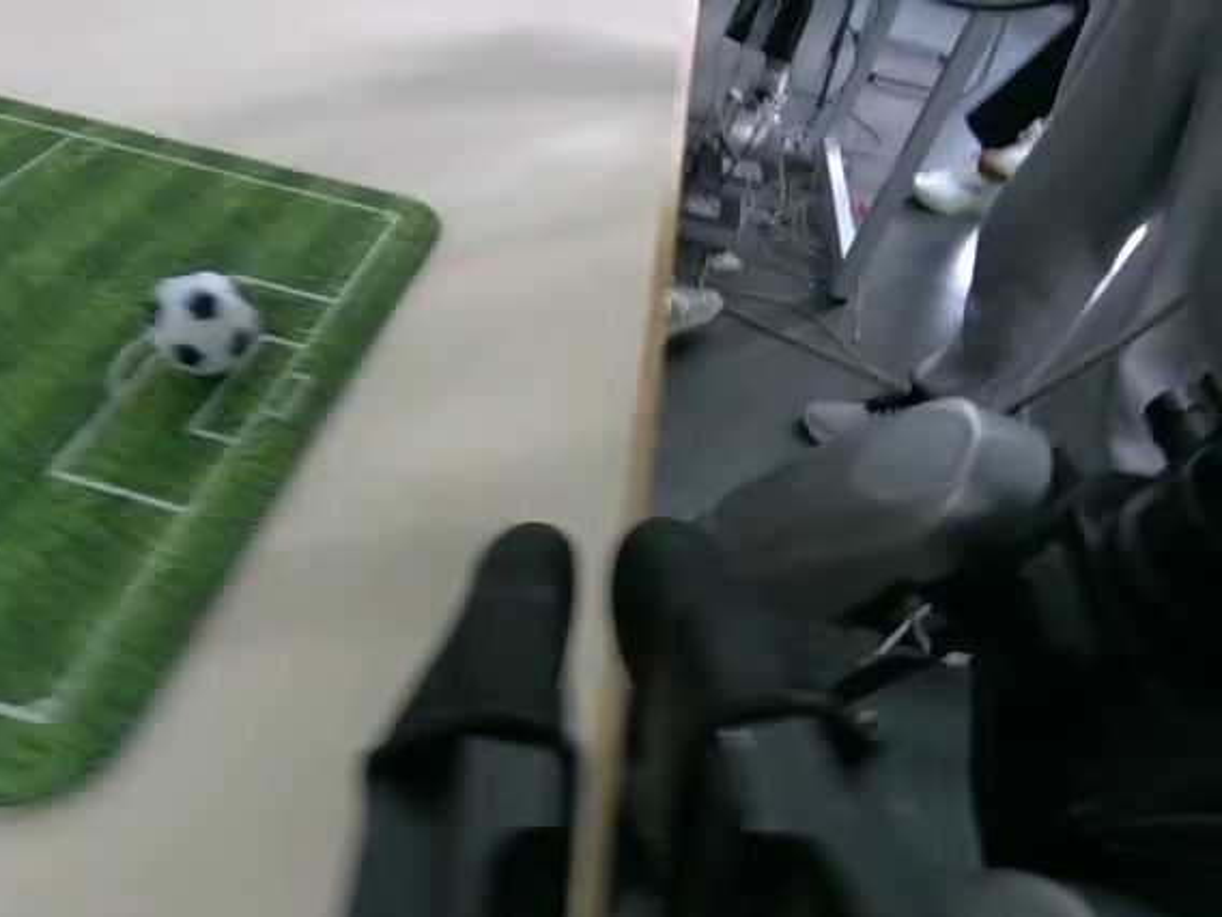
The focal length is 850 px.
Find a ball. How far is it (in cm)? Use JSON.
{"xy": [203, 323], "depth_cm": 18.7}
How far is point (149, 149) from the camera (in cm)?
26.8
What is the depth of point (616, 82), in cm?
35.9
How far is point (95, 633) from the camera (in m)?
0.15
